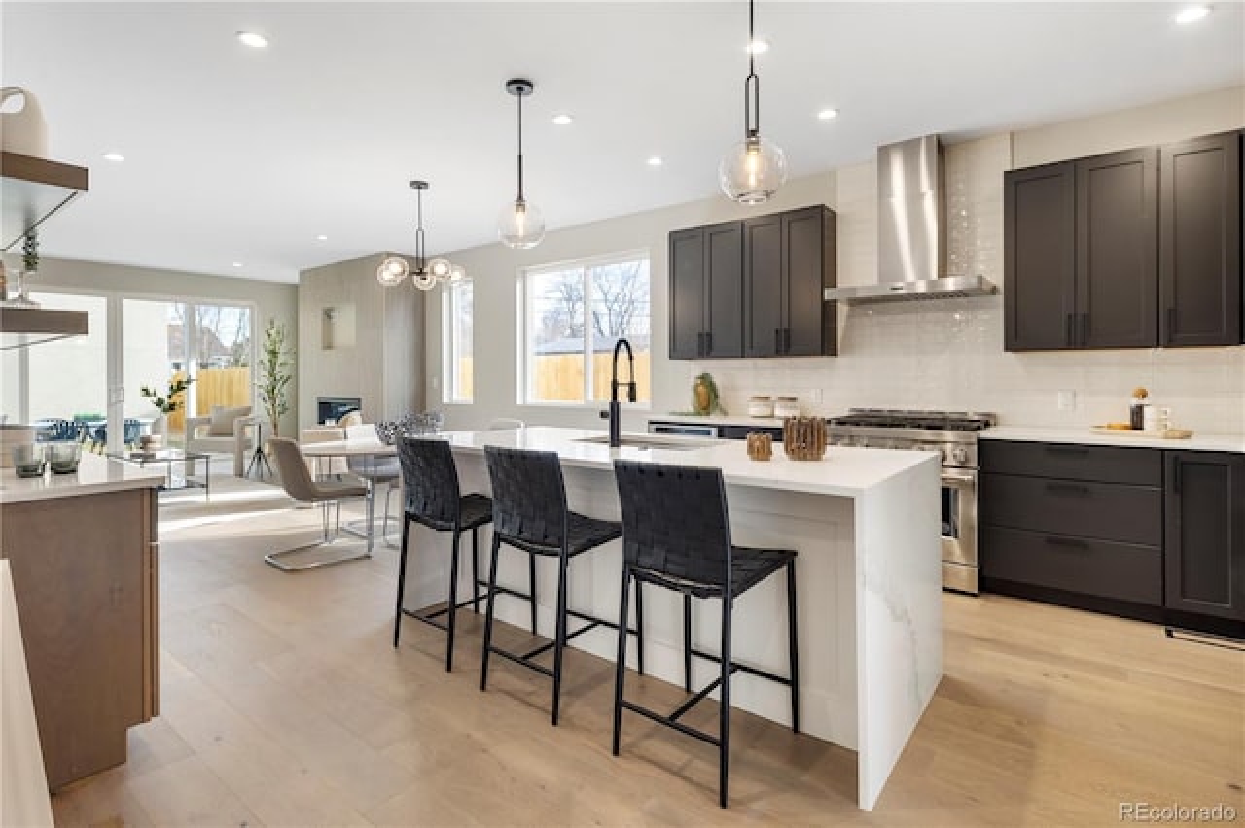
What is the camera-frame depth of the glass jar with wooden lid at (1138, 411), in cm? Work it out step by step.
Opposite edges: (1141, 386), (1134, 430)
True size parallel to the image plane: about 24.6 cm
Size in the image = sqrt((1141 - 1134)^2 + (430 - 386)^2) = 45 px
Focal length: about 650 px
Distance from the camera = focal length * true size / size in the image = 650 * 24.6 / 45 = 355.3 cm
